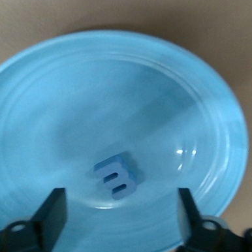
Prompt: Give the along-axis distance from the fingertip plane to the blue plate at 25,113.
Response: 1.0 cm

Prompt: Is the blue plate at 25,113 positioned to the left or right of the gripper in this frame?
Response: left

